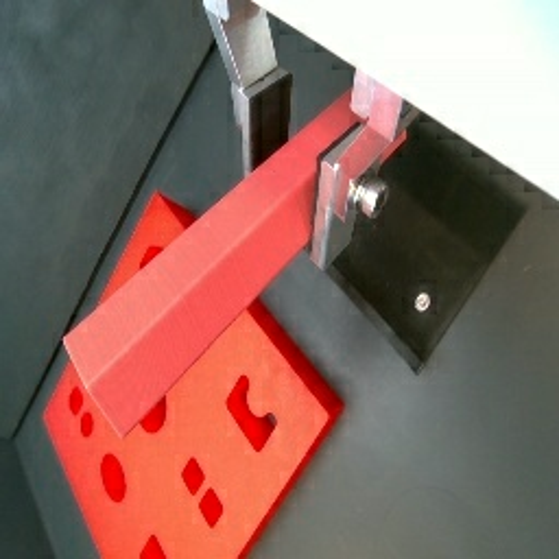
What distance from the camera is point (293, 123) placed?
0.34m

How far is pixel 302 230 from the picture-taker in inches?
5.58

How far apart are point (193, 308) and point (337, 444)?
0.21 metres

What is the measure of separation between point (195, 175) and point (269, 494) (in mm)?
256

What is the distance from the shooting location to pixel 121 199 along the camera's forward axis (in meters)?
0.41

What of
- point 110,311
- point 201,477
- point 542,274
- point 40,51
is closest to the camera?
point 110,311

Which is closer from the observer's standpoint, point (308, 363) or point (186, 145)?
point (308, 363)

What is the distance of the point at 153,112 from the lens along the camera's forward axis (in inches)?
15.18

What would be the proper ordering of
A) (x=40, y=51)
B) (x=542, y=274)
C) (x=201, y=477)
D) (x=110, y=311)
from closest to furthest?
(x=110, y=311)
(x=542, y=274)
(x=201, y=477)
(x=40, y=51)

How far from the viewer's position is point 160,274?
0.380 feet

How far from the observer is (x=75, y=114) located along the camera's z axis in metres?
0.37

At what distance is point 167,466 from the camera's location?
11.70 inches

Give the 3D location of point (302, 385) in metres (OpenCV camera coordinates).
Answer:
(0.022, 0.058, 0.254)

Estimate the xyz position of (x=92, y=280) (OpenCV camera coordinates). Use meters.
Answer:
(-0.229, -0.001, 0.433)

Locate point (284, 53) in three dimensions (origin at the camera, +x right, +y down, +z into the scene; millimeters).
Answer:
(12, -175, 347)

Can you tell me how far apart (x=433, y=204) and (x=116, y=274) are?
297 millimetres

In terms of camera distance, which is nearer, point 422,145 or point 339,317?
point 422,145

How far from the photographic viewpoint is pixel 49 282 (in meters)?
0.41

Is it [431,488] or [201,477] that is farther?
[201,477]

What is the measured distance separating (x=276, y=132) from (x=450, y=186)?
0.16 meters

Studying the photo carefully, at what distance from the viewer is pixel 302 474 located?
0.30 metres

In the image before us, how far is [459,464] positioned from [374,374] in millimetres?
76

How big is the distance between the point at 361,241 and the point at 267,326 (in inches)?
3.76
